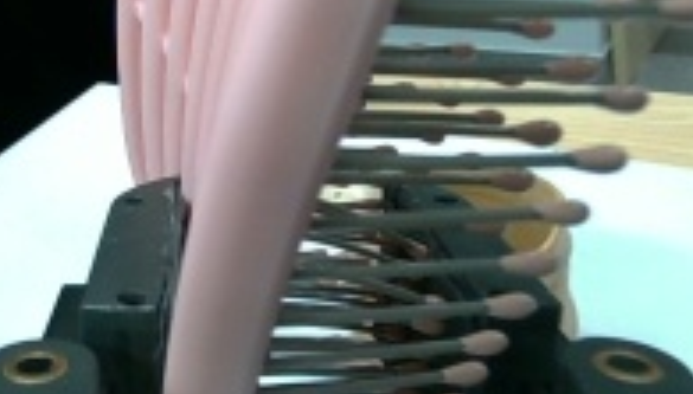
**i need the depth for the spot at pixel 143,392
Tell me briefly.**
0.073 m, roughly.

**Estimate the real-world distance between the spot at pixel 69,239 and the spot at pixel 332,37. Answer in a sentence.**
I get 0.455 m.

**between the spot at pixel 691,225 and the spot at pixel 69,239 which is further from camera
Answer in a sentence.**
It would be the spot at pixel 69,239.

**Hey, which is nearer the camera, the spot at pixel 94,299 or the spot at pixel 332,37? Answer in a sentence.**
The spot at pixel 332,37 is the nearer one.

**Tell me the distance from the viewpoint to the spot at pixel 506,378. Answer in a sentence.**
It's 0.082 m away.

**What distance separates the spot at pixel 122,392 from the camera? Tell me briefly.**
0.073 m or so.

